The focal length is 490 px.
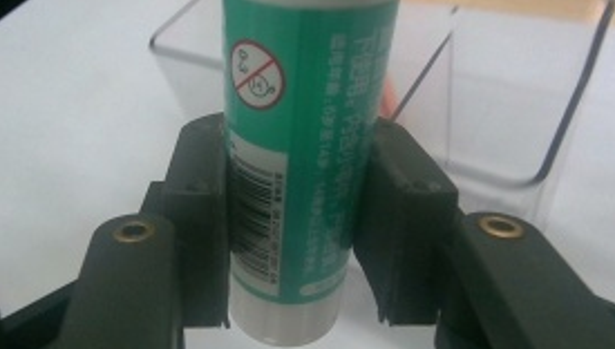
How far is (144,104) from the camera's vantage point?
12.20 inches

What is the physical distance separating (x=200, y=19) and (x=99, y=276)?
0.141 meters

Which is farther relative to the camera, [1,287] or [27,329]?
[1,287]

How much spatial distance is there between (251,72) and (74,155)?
0.258 m

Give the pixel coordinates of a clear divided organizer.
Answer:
(526,72)

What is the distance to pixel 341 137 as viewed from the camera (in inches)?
2.88

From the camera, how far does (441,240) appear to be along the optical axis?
0.076 meters

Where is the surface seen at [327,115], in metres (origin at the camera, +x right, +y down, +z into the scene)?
(0.003, -0.009, 0.070)

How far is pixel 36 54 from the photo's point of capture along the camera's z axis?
15.12 inches

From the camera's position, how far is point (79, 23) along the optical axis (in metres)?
0.405

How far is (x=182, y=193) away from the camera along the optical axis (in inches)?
2.72

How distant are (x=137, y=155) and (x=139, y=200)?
0.117ft

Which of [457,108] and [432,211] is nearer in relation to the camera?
[432,211]

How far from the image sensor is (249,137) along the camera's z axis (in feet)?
0.245

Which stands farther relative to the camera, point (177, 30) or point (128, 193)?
point (128, 193)

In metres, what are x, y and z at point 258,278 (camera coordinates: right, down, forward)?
(-0.009, 0.018, 0.087)

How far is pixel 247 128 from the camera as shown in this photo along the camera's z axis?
0.075m

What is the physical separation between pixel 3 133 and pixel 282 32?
0.330 metres
